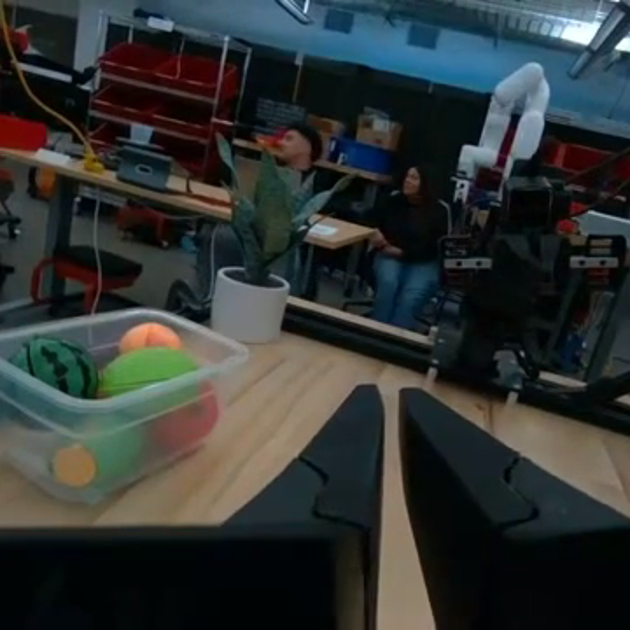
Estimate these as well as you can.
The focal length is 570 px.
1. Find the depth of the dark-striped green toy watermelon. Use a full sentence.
The camera's distance to the dark-striped green toy watermelon comes out to 367 millimeters.
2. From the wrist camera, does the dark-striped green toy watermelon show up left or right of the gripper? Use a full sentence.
Relative to the end effector, the dark-striped green toy watermelon falls on the left.
